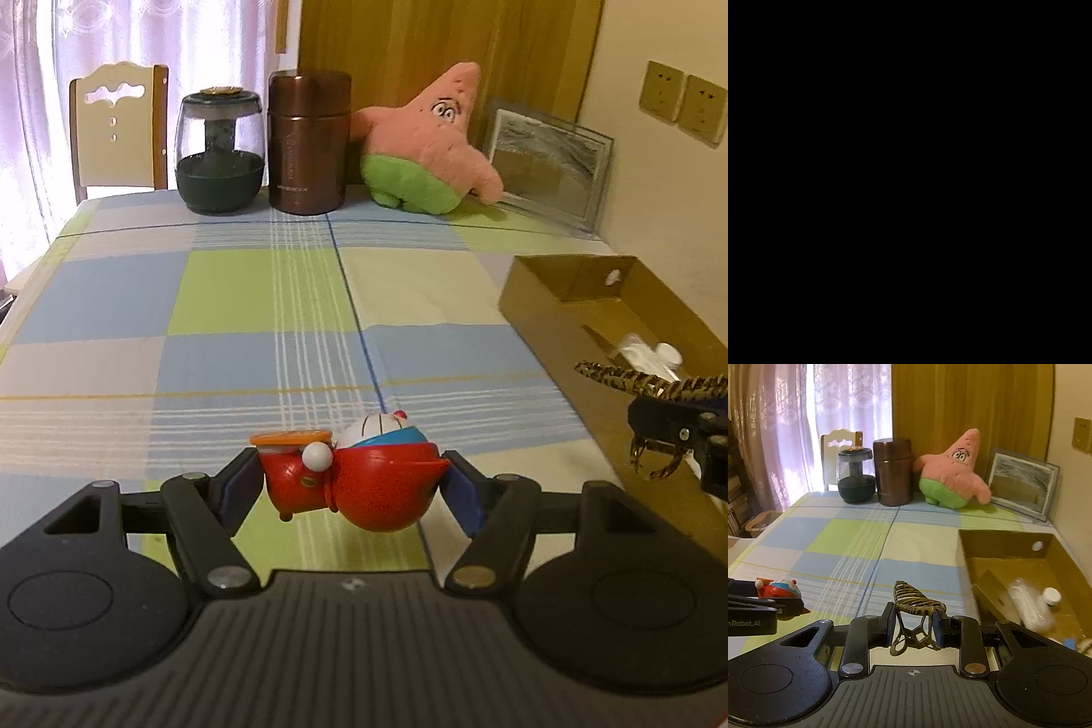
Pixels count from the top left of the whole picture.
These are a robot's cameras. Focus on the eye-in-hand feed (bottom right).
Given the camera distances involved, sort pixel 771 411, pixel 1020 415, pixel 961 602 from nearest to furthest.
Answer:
pixel 961 602 → pixel 1020 415 → pixel 771 411

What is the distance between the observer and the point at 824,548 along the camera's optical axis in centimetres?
44.5

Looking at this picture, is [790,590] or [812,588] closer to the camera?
[790,590]

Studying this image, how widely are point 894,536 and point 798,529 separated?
0.273 m

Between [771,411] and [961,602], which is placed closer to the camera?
[961,602]

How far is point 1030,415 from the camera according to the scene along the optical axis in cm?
47.4

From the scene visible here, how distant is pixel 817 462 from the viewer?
1.472m

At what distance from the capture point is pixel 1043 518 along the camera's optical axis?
1.675 ft

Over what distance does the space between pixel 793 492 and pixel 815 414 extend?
0.739m

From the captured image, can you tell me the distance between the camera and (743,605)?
10.6 cm

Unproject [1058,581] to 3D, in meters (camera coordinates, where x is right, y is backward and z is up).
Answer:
(0.293, -0.333, -0.067)

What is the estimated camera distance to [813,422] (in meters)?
1.298

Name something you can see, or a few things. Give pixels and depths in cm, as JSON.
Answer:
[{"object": "white bottle", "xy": [1051, 597], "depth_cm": 26.9}, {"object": "brown cardboard box", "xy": [1063, 560], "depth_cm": 32.3}]

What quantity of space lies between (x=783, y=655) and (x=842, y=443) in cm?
138.6

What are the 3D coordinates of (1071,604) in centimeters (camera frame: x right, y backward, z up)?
(29.0, -28.3, -9.9)

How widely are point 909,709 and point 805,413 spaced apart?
1.800 m

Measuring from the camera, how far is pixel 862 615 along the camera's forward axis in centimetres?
30.3

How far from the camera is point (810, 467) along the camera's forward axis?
149.8 cm
